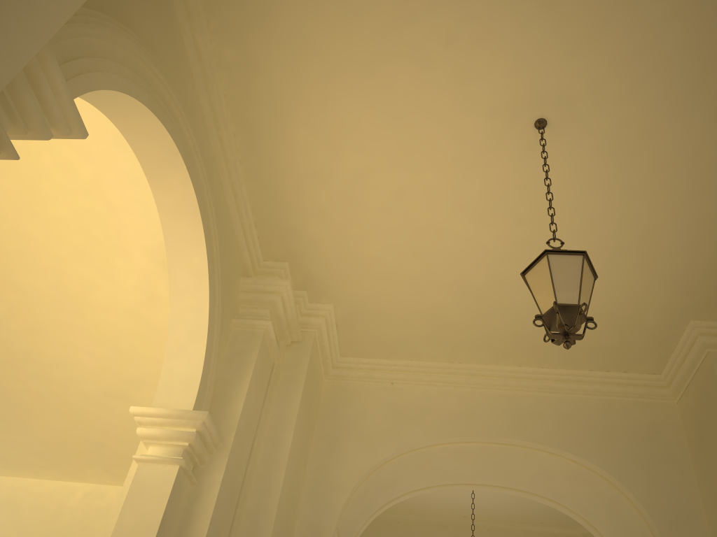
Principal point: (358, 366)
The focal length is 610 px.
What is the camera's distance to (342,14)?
4781mm

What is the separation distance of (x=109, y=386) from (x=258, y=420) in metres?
4.28

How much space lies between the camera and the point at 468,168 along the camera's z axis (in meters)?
5.71

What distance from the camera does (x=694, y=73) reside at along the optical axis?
4.82 meters

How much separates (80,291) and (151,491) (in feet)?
13.3

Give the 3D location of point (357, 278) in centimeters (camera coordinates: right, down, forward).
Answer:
(-1, -100, 698)

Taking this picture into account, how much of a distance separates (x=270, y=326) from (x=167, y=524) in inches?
92.2

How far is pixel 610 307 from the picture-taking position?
6.87 m

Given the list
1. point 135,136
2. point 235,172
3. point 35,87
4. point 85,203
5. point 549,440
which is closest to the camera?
point 35,87

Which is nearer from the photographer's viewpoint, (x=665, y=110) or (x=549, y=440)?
(x=665, y=110)

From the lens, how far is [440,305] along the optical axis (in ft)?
23.5

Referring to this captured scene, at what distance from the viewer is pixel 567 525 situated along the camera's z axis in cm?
1124

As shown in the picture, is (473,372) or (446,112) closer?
(446,112)

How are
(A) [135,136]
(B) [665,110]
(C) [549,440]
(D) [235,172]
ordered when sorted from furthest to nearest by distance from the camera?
1. (C) [549,440]
2. (D) [235,172]
3. (B) [665,110]
4. (A) [135,136]

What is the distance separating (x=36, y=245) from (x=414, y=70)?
4.97 metres

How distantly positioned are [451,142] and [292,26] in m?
1.67

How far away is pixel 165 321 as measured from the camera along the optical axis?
26.7 ft

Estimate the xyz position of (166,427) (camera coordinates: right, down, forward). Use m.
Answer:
(-1.63, 0.52, 5.19)

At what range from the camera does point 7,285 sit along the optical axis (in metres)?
7.96

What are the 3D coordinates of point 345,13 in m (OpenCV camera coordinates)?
(-0.10, -2.75, 4.78)

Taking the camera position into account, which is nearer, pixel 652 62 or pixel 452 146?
pixel 652 62

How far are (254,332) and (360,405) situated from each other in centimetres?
206

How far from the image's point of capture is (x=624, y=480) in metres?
7.02
